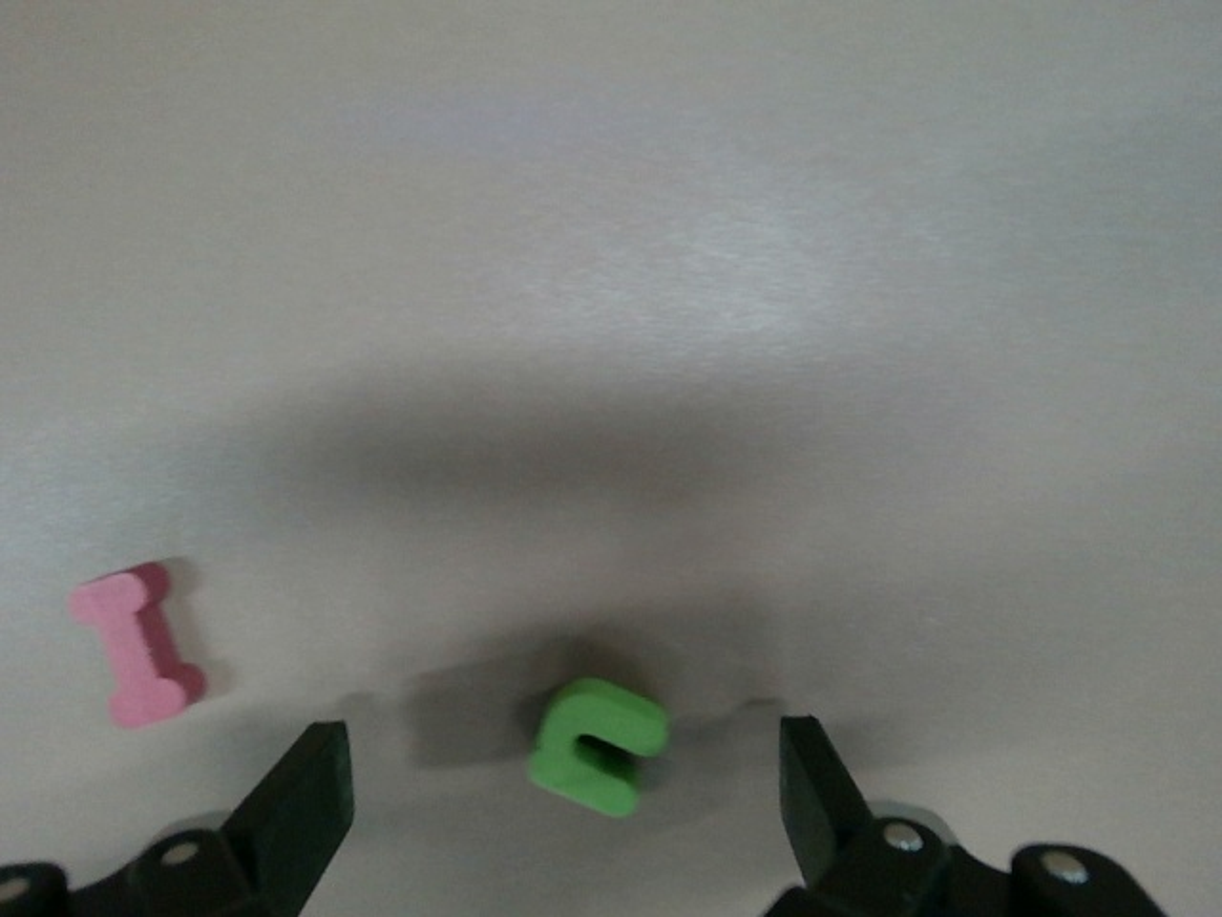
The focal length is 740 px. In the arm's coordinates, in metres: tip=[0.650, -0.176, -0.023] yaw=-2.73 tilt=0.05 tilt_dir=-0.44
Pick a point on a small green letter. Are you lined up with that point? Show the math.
Small green letter: pixel (594, 746)
Where the gripper would land: (567, 730)
Gap right in the image ~ 0.007 m
Gap up in the image ~ 0.001 m
Image right, in the arm's axes = (cos(yaw), sin(yaw)) = (cos(-2.73), sin(-2.73)) = (-0.916, -0.400)
Image up, in the arm's axes = (-sin(yaw), cos(yaw)) = (0.400, -0.916)
Move = gap right * image right + gap up * image up = 0.007 * (-0.916, -0.400) + 0.001 * (0.400, -0.916) = (-0.006, -0.004) m
New position = tip + move = (0.650, -0.176) + (-0.006, -0.004) = (0.644, -0.180) m
Length of the move = sqrt((-0.006)**2 + (-0.004)**2) = 0.007 m
Lined up (within 0.02 m)? 0.007 < 0.02, so yes
